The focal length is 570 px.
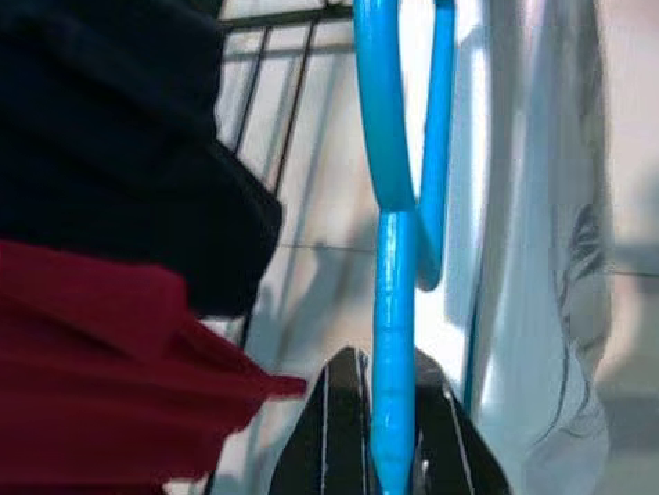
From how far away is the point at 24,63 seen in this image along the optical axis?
17.59 inches

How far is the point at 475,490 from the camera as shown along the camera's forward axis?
6.8cm

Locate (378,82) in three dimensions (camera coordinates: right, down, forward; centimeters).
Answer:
(0.6, -2.1, 7.4)

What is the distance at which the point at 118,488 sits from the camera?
60.5 cm

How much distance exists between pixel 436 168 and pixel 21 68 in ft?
1.448

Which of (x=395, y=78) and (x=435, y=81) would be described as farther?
(x=435, y=81)

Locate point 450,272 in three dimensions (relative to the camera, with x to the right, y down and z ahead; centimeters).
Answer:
(2.4, 0.5, 11.4)

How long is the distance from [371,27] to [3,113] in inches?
18.36

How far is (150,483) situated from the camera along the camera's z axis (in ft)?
2.042

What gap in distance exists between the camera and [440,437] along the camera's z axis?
75 millimetres

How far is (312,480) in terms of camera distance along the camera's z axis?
6.8cm

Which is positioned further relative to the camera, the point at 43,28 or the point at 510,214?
the point at 43,28

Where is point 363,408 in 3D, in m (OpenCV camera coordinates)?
(0.005, 0.023, 0.079)

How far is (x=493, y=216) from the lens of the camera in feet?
0.389

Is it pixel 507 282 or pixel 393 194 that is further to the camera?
pixel 507 282

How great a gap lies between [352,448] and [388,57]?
51mm

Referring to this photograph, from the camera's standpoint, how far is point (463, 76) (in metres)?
0.128

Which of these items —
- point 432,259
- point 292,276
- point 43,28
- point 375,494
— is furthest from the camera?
point 292,276

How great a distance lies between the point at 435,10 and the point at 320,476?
10.9 cm

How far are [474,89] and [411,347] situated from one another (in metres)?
0.071

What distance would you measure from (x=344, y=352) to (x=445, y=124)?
0.058 meters

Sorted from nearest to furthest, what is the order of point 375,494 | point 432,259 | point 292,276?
point 375,494 < point 432,259 < point 292,276

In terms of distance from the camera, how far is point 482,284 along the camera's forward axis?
11.4cm
